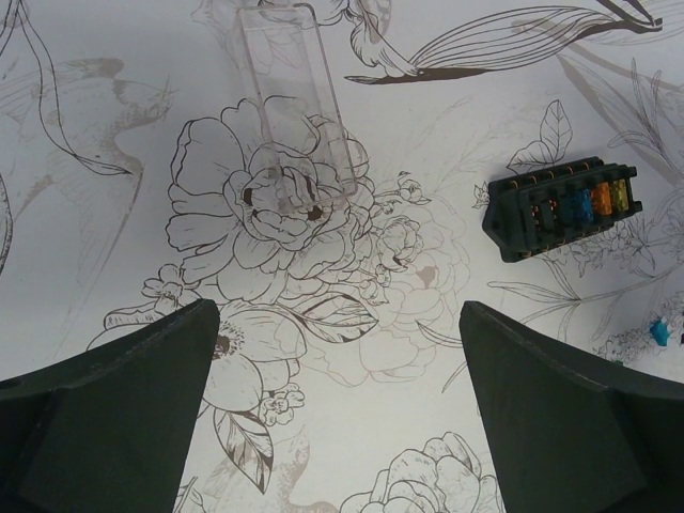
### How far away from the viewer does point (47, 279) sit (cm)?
The distance between the camera and point (47, 279) comes out to 17.8 cm.

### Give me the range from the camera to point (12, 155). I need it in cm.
The camera sees point (12, 155) at a depth of 17.2 cm.

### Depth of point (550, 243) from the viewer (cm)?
Point (550, 243) sits 24.7 cm from the camera.

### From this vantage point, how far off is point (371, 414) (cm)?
Point (371, 414) lies at roughly 23.6 cm from the camera.

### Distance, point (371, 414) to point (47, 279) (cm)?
The vector from point (371, 414) to point (47, 279) has a length of 17.3 cm.

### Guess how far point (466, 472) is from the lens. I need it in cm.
From the look of it, point (466, 472) is 26.2 cm from the camera.

